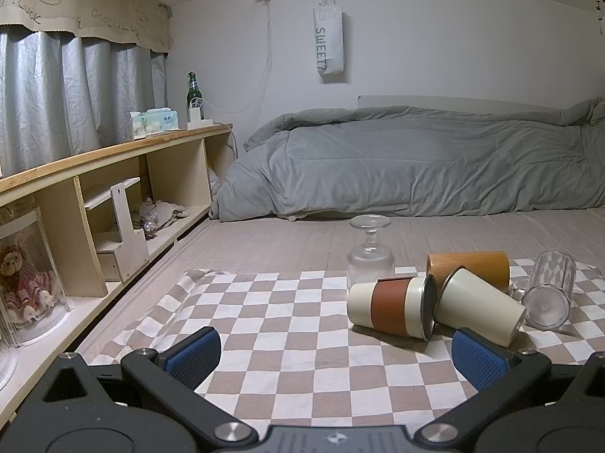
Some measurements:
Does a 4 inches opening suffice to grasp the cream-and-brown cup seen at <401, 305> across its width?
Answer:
yes
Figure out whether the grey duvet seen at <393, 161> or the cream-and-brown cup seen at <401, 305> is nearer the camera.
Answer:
Comparing how far the cream-and-brown cup seen at <401, 305> and the grey duvet seen at <393, 161> are from the camera, the nearer is the cream-and-brown cup.
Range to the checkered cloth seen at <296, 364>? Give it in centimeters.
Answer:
Measured from the camera, the checkered cloth seen at <296, 364> is 40.0 centimeters away.
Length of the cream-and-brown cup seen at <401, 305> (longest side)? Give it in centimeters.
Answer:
The physical length of the cream-and-brown cup seen at <401, 305> comes to roughly 11.1 centimeters.
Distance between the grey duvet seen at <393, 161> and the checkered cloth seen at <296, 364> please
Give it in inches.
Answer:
From the grey duvet seen at <393, 161> to the checkered cloth seen at <296, 364> it is 36.0 inches.
